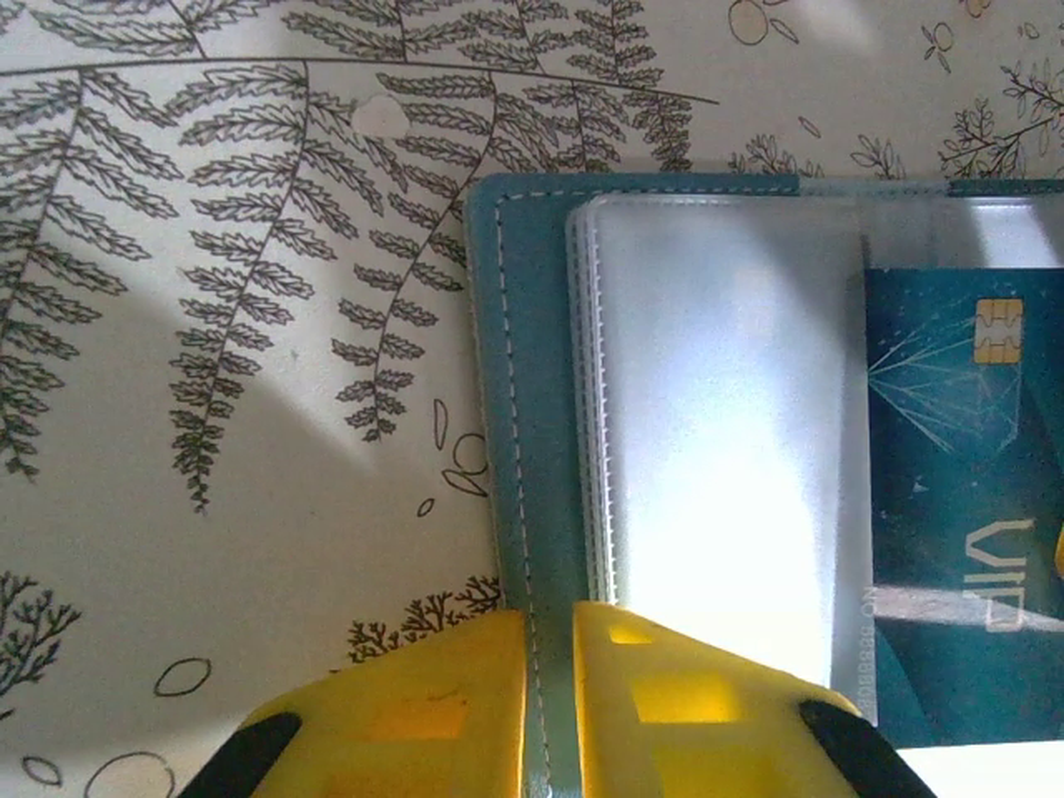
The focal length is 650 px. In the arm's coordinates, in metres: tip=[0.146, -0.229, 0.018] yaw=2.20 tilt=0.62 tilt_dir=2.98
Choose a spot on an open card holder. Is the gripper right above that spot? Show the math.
Open card holder: at (529, 418)
Spot straight below the gripper: (544, 632)
Gap right in the image ≈ -0.002 m
Gap up in the image ≈ 0.031 m
Image right, in the arm's axes = (cos(yaw), sin(yaw)) = (cos(2.20), sin(2.20)) = (-0.589, 0.808)
Image up, in the arm's axes = (-sin(yaw), cos(yaw)) = (-0.808, -0.589)
Move = gap right * image right + gap up * image up = -0.002 * (-0.589, 0.808) + 0.031 * (-0.808, -0.589) = (-0.024, -0.020) m
Target = tip + move = (0.146, -0.229) + (-0.024, -0.020) = (0.122, -0.249) m
Length of the move = sqrt((-0.024)^2 + (-0.020)^2) = 0.031 m
Lined up (within 0.02 m)? 0.031 >= 0.02, so no
